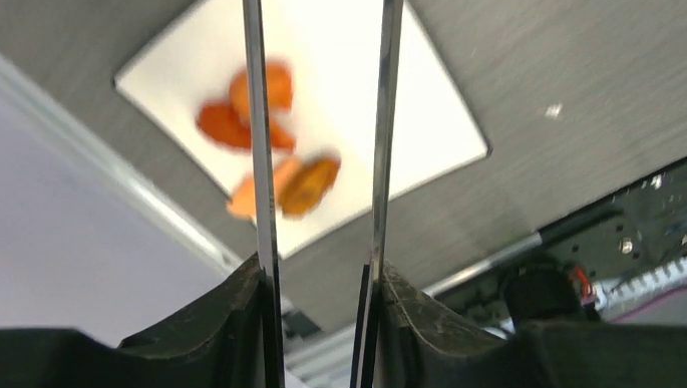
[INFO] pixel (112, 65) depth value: 34.5 cm
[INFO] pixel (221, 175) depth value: 37.8 cm
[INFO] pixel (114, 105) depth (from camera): 36.4 cm
